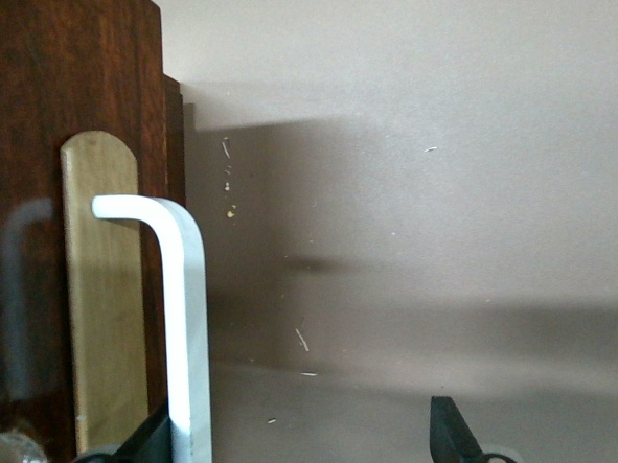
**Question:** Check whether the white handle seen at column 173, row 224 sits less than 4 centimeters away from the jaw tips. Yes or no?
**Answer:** no

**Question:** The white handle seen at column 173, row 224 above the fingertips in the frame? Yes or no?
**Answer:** yes

